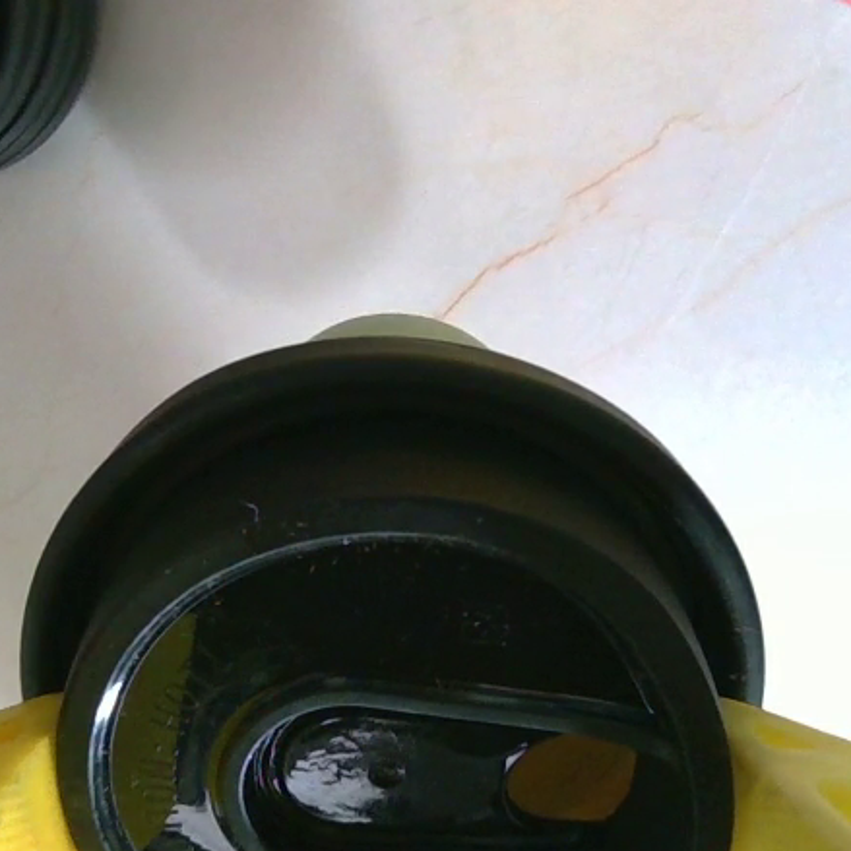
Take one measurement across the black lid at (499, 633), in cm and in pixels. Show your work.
Physical span ≈ 8.8 cm
Edges: (26, 633), (758, 633)
Span in pixels = 758 - 26 = 732 px
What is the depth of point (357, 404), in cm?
8.3
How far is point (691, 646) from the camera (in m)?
0.074
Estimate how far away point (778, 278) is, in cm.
20.7
